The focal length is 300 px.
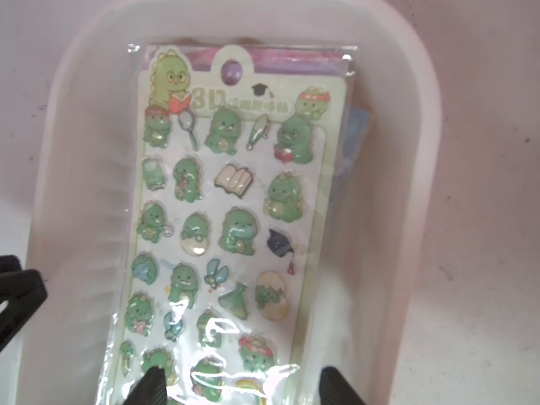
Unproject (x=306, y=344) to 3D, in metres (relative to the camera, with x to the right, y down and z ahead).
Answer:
(0.016, 0.061, 0.135)

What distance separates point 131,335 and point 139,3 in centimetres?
15.4

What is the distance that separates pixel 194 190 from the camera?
0.147 metres

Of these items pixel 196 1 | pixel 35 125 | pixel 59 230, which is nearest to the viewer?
pixel 196 1

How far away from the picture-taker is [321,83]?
136 millimetres

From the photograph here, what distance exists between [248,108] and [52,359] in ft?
0.542

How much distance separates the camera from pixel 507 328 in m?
0.151

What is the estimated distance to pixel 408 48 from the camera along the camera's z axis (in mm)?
106

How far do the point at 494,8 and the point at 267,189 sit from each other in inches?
5.53

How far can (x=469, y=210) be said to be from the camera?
0.517 ft

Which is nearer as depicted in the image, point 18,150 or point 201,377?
point 201,377

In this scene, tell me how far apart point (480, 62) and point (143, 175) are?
0.180 metres

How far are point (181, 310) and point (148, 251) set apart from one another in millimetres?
34

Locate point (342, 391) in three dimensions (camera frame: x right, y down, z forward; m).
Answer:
(0.019, 0.048, 0.081)

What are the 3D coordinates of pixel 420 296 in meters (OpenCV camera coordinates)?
(0.077, 0.046, 0.160)

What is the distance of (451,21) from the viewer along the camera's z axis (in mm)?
164

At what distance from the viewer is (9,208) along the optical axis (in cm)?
22.3

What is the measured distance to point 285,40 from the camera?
13.8 cm

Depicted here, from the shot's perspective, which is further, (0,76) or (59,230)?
(0,76)

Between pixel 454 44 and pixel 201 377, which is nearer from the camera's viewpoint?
pixel 201 377

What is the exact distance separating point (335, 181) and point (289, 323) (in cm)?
6.5

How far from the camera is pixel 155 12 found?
13.8 centimetres

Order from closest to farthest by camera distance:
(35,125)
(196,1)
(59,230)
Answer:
(196,1) → (59,230) → (35,125)
